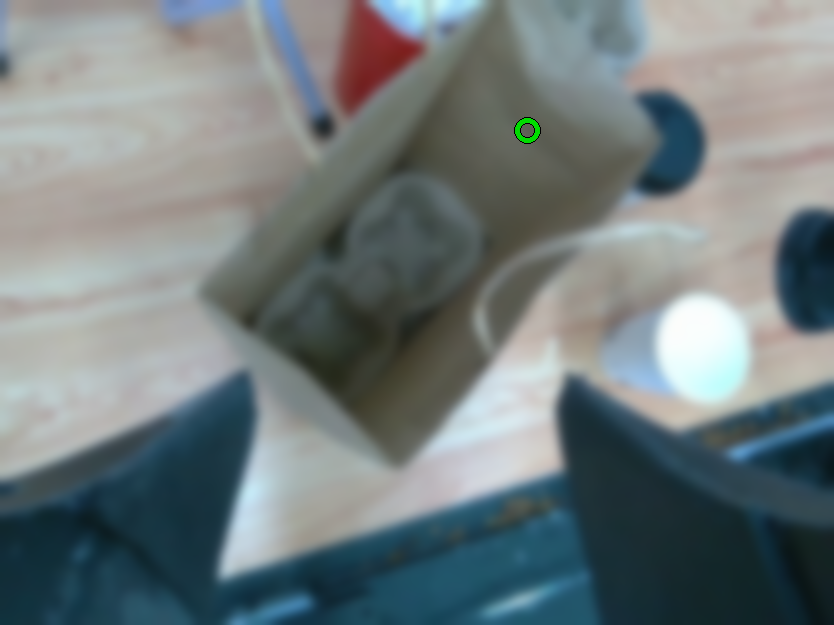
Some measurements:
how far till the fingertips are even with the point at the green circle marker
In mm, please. About 226 mm.
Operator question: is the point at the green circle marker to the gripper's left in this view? No.
